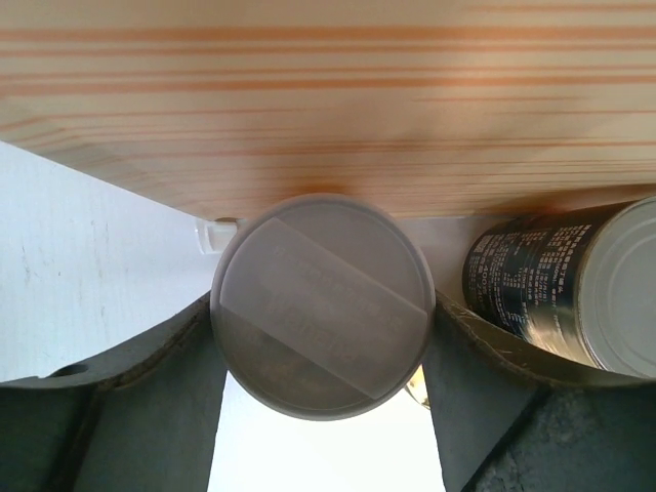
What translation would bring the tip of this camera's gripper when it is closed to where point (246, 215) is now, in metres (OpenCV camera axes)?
(-0.039, -0.034, 0.047)

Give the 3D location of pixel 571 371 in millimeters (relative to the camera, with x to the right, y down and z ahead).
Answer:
(44, 23, 72)

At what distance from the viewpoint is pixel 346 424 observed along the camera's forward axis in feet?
0.769

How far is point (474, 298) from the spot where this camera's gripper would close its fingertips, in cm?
10.9

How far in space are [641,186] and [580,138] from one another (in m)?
0.089

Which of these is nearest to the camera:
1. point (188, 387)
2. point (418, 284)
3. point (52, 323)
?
point (188, 387)

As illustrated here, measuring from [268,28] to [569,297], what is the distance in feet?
0.461

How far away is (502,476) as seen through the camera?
0.080 metres

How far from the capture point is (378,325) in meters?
0.115

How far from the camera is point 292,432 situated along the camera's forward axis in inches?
9.16

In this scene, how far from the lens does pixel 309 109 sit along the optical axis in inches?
2.40

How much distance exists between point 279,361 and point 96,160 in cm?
6.9

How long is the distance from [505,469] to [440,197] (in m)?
0.103

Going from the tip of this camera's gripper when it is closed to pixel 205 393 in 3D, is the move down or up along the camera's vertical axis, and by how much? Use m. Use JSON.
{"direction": "down", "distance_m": 0.022}

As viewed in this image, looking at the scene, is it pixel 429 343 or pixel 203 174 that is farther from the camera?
pixel 429 343

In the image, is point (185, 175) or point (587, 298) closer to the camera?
point (185, 175)

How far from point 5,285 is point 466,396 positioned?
0.842 feet

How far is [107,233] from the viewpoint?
0.230 meters

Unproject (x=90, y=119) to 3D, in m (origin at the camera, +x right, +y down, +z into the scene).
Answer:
(-0.037, -0.019, 0.060)

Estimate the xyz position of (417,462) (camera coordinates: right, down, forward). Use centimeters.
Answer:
(5.2, 12.9, 23.6)

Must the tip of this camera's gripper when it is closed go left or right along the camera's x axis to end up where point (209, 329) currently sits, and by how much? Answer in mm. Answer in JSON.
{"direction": "left", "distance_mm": 33}

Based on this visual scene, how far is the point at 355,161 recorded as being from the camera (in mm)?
95

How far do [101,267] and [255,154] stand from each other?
189 millimetres

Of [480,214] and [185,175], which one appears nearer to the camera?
[185,175]

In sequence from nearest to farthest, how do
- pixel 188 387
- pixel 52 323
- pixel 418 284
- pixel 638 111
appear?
1. pixel 638 111
2. pixel 188 387
3. pixel 418 284
4. pixel 52 323

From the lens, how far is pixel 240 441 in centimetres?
23.1

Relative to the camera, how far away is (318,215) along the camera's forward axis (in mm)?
115
